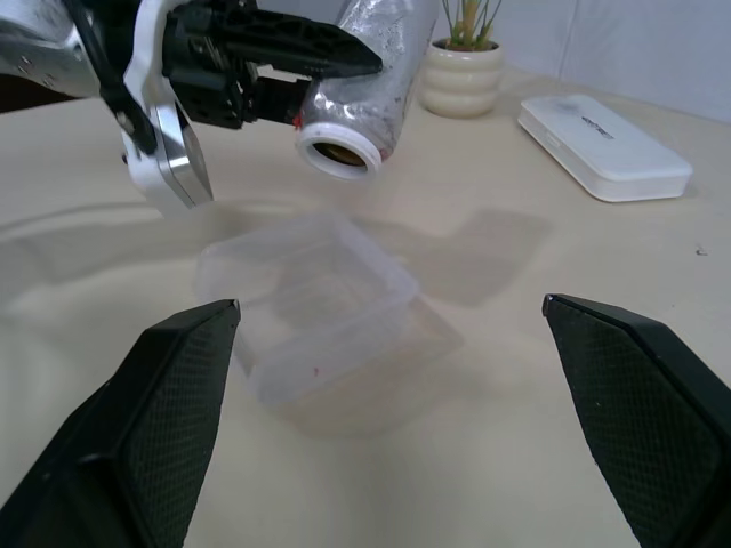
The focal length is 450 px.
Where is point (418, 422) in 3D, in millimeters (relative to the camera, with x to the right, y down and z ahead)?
(31, 76, 225)

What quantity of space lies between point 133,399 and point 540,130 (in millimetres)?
495

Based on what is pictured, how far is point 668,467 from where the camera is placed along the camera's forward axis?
6.3 centimetres

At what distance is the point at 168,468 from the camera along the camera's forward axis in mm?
65

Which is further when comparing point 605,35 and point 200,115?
point 605,35

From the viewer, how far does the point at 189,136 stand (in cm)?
20.3

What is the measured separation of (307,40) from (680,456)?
201mm

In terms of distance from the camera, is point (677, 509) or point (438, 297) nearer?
point (677, 509)

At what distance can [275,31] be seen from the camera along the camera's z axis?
0.653 feet

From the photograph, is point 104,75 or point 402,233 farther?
point 402,233

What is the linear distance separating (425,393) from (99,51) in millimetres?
219

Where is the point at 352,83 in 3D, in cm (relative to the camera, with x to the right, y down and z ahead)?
(-0.2, -8.7, 20.8)

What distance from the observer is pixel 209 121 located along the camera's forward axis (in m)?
0.23

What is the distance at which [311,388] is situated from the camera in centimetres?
24.4

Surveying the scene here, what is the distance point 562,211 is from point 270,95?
26.9 cm

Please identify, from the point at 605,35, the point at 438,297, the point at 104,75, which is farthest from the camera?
the point at 605,35

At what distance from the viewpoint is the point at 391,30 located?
0.21m

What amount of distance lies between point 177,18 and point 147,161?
6.3cm

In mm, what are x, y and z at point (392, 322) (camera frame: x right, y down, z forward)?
(22, 30, 268)

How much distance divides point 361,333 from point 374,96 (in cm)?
12.7

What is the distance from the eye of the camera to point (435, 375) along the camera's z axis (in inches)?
9.80

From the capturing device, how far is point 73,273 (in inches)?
13.09

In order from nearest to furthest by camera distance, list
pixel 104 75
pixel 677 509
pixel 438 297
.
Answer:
pixel 677 509, pixel 104 75, pixel 438 297
